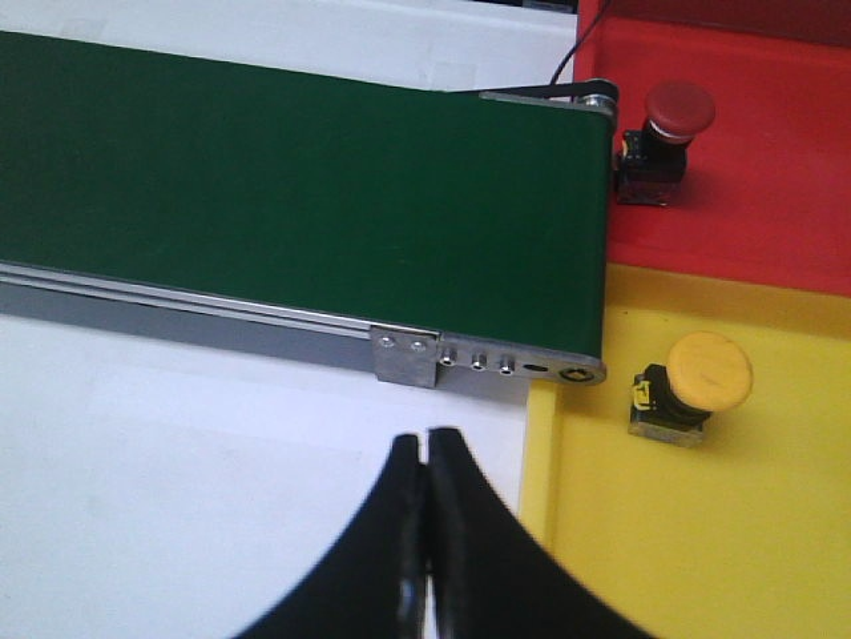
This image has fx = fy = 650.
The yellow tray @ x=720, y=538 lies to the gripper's right.
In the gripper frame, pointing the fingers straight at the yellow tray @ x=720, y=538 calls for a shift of 14.6 cm to the right and 15.7 cm down.
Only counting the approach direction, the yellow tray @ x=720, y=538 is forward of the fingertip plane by 17.4 cm.
